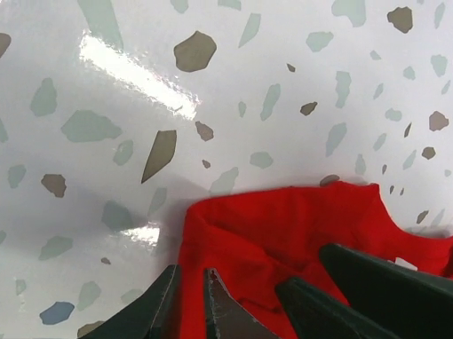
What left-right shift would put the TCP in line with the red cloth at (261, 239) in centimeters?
right by 4
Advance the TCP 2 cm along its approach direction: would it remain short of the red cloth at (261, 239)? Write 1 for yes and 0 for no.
1
